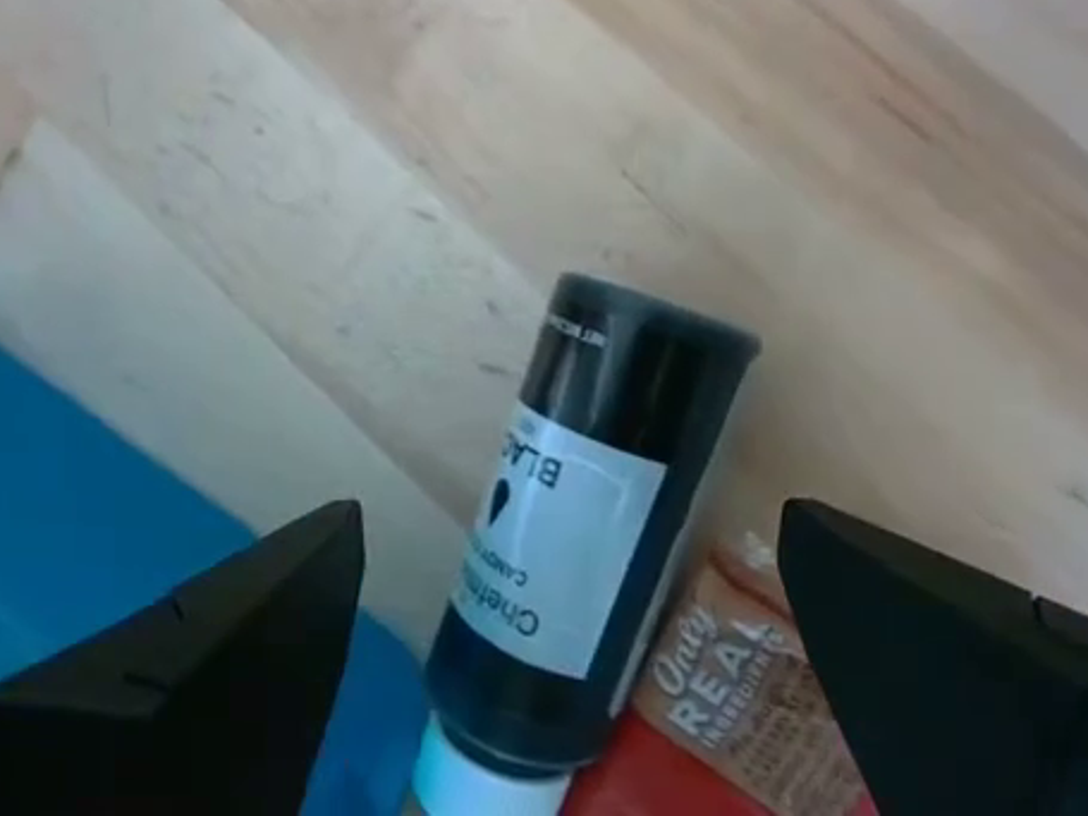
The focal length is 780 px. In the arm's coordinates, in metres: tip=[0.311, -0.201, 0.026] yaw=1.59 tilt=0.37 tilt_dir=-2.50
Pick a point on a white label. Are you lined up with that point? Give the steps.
White label: pixel (575, 532)
Where the gripper would land: (584, 514)
Gap right in the picture ≈ -0.002 m
Gap up in the picture ≈ -0.003 m
Picture right, in the arm's axes = (cos(yaw), sin(yaw)) = (cos(1.59), sin(1.59)) = (-0.019, 1.000)
Picture up, in the arm's axes = (-sin(yaw), cos(yaw)) = (-1.000, -0.019)
Move = gap right · picture right + gap up · picture up = -0.002 · (-0.019, 1.000) + (-0.003) · (-1.000, -0.019) = (0.003, -0.002) m
Target = tip + move = (0.311, -0.201) + (0.003, -0.002) = (0.314, -0.203) m
Length of the move = √(0.003² + (-0.002)²) = 0.004 m
Lined up (within 0.02 m)? 0.004 < 0.02, so yes
